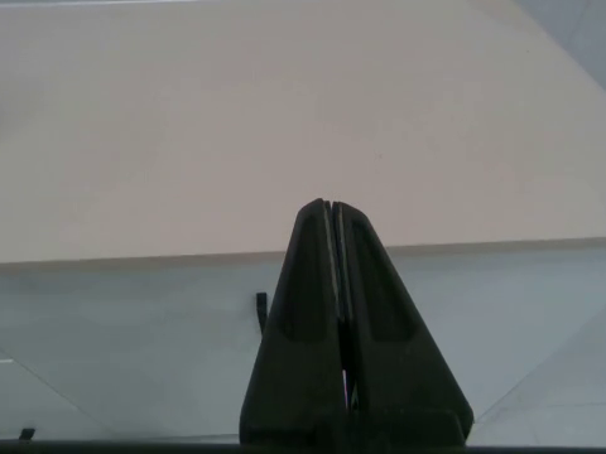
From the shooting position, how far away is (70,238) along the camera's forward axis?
37.4 centimetres

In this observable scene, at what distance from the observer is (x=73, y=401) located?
0.681 meters

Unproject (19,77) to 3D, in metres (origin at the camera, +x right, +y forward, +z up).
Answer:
(-0.387, 0.555, 0.204)

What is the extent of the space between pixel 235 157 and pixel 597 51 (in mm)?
851

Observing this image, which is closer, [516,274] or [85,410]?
[516,274]

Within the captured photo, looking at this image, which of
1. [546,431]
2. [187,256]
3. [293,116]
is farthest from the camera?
[546,431]

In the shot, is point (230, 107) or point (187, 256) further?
point (230, 107)

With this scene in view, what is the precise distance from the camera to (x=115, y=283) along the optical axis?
0.412 metres

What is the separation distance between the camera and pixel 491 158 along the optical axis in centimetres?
44.7

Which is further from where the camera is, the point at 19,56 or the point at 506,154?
the point at 19,56

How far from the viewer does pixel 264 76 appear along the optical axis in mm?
562

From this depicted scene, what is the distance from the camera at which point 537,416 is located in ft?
3.033

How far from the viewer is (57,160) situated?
43.9 centimetres

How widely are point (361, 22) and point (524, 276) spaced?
493mm

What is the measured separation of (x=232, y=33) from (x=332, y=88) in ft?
0.734

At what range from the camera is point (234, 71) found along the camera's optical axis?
571mm

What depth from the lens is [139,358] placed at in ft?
1.840

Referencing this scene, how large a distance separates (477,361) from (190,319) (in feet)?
1.375

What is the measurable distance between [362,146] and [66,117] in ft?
1.167

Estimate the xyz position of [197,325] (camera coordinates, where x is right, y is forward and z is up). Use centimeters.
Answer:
(-12.9, 50.4, -12.2)

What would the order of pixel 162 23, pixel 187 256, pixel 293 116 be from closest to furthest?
1. pixel 187 256
2. pixel 293 116
3. pixel 162 23

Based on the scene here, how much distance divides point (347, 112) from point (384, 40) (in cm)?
21.7

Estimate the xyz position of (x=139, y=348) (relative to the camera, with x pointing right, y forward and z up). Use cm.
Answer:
(-21.4, 53.7, -16.1)
